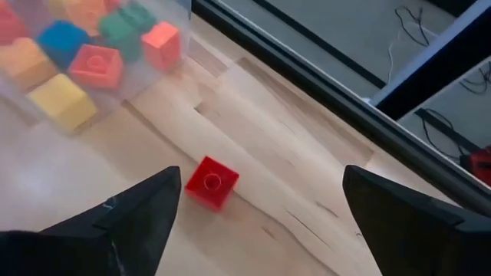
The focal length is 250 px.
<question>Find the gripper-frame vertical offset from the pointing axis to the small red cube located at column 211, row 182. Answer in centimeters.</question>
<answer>4.5 down</answer>
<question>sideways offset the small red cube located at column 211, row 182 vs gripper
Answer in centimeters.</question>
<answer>3.6 left</answer>
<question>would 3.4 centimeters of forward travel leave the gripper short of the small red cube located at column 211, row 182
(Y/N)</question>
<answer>Y</answer>
